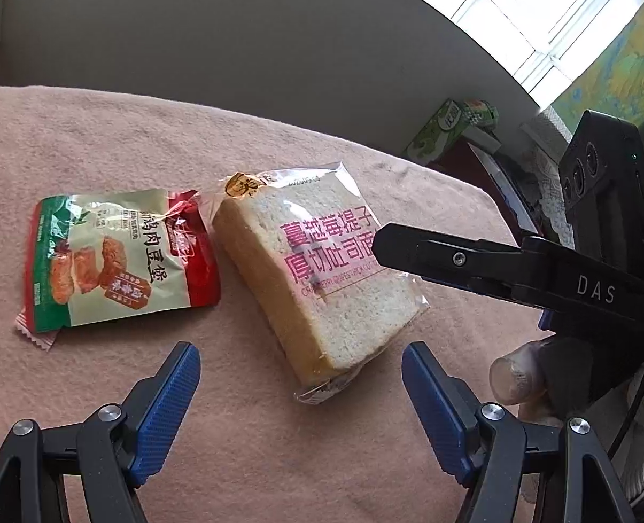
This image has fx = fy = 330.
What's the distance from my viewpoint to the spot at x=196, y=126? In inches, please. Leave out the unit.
8.7

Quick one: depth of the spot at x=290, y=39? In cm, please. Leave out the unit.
57.0

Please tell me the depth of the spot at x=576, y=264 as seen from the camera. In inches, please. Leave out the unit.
3.2

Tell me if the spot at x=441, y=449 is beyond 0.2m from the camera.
No

